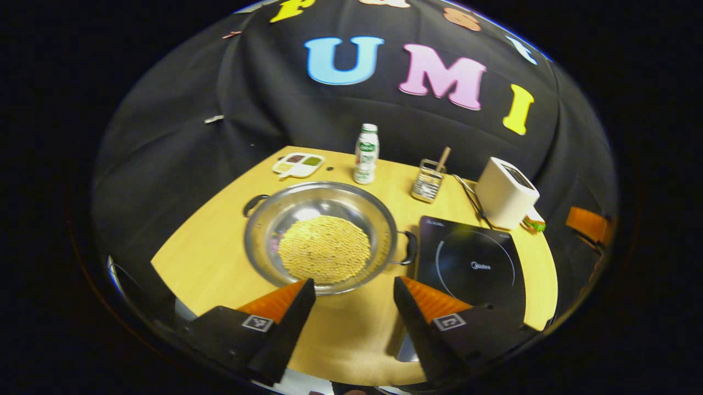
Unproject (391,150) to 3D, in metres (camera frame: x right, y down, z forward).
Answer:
(0.178, -0.255, 0.734)

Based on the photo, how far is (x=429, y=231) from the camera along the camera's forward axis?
1.043ft

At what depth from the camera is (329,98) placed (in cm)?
63.4

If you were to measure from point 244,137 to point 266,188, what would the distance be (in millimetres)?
546

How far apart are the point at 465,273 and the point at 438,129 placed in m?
0.647

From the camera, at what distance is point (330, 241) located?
0.351 meters

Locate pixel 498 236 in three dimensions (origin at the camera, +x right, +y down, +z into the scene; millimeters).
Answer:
(342, 93, 295)

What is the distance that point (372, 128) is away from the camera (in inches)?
17.20

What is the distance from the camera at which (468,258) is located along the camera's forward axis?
259mm

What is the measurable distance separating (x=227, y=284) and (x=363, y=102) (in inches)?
31.96

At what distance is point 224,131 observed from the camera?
716 millimetres

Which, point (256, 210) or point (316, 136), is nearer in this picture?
point (256, 210)

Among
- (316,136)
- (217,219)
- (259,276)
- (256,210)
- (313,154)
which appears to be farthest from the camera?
(316,136)

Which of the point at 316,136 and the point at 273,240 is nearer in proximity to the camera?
the point at 273,240

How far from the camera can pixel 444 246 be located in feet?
0.945

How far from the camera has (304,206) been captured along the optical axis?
1.282ft

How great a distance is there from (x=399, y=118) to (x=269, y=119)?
60.7cm

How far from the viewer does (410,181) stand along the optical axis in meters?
0.576

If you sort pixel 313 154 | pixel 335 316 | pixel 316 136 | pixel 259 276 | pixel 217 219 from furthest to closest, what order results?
pixel 316 136 → pixel 313 154 → pixel 217 219 → pixel 259 276 → pixel 335 316

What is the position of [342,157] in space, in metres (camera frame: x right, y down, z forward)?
(-0.038, -0.202, 0.703)

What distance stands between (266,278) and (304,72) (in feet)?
2.751

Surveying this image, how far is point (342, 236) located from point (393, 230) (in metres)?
0.114

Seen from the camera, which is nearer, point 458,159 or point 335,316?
point 335,316
